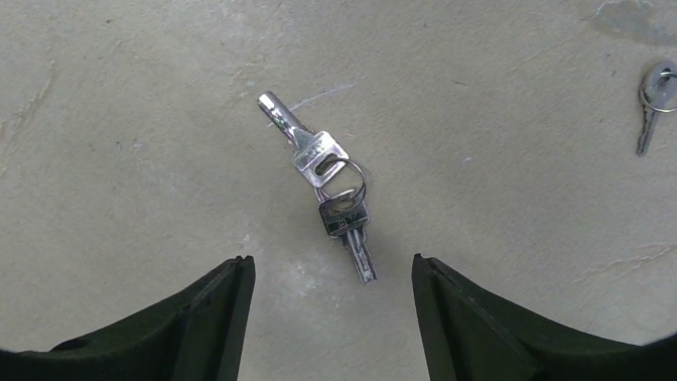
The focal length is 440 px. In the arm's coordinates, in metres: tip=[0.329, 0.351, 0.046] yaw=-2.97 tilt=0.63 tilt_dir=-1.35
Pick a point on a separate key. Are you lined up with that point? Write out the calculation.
Separate key: at (664, 83)
Spot straight below the gripper: (335, 229)
Offset right in the picture ~ 0.122 m
Offset up in the picture ~ 0.057 m
Picture right, in the arm's axes = (cos(yaw), sin(yaw)) = (cos(-2.97), sin(-2.97)) = (-0.985, -0.171)
Picture up, in the arm's axes = (-sin(yaw), cos(yaw)) = (0.171, -0.985)
Move = offset right * picture right + offset up * picture up = 0.122 * (-0.985, -0.171) + 0.057 * (0.171, -0.985) = (-0.110, -0.077) m
Target = tip + move = (0.329, 0.351) + (-0.110, -0.077) = (0.219, 0.274) m
Distance to move = sqrt((-0.110)**2 + (-0.077)**2) = 0.134 m
Lined up (within 0.02 m)? 0.134 >= 0.02, so no
